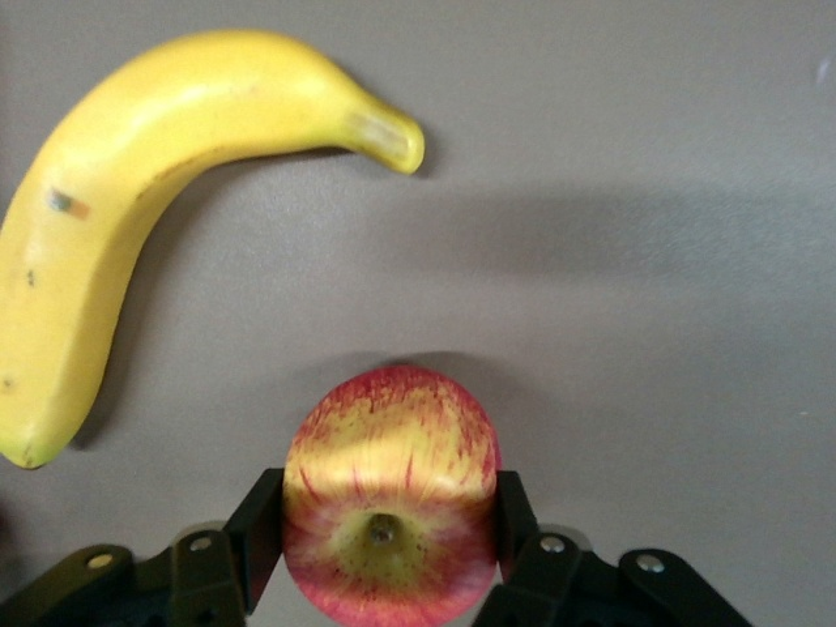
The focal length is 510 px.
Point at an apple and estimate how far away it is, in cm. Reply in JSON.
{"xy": [393, 464], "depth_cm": 13.1}
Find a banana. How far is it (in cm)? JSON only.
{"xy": [210, 98], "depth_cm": 15.0}
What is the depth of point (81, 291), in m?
0.164
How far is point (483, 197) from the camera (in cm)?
18.4
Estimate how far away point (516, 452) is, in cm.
20.0
